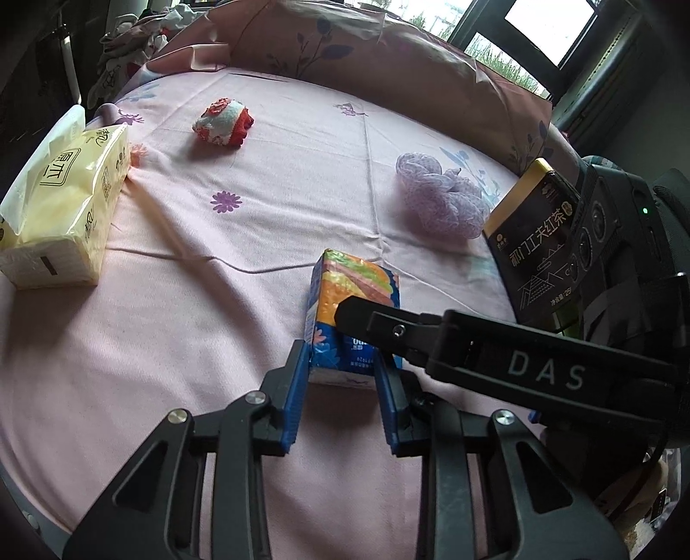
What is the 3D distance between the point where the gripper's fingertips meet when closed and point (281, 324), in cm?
4.2

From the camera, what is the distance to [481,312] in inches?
8.39

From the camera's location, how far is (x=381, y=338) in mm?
97

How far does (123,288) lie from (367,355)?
0.489 feet

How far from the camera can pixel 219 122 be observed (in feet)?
0.629

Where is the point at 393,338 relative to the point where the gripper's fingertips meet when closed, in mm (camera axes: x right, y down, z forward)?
(17, -14, -38)

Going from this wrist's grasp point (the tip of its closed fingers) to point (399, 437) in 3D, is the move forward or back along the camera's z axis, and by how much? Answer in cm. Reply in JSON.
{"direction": "back", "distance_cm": 6.5}

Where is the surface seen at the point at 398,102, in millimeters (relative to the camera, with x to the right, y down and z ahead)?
(108, -371, 448)

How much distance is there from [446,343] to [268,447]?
0.188ft

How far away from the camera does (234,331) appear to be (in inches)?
5.30

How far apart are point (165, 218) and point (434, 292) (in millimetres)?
210

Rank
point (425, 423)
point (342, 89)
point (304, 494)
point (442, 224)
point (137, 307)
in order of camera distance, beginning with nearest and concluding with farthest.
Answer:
point (425, 423), point (304, 494), point (137, 307), point (442, 224), point (342, 89)

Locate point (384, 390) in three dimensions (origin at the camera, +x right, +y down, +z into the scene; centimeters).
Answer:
(1.3, 3.8, 8.6)

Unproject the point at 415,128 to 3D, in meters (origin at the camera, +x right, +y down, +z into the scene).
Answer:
(0.128, -0.282, 0.414)

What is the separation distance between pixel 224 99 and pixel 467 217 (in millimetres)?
274

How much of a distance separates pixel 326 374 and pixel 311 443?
0.039 meters

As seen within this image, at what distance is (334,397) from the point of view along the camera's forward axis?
0.134 meters

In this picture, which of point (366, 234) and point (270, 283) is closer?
point (270, 283)

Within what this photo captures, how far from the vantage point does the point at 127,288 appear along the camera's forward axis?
12.1 centimetres

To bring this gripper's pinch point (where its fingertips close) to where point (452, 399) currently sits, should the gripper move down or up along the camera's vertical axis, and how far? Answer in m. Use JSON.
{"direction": "down", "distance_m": 0.044}

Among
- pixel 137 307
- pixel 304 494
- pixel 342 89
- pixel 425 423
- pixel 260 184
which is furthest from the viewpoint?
pixel 342 89

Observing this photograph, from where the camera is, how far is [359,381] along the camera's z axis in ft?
0.411

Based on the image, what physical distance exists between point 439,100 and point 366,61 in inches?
6.96

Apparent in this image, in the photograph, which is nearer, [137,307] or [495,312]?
[137,307]

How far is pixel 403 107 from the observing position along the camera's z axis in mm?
453

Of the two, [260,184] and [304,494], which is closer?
[304,494]

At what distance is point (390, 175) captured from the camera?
279mm
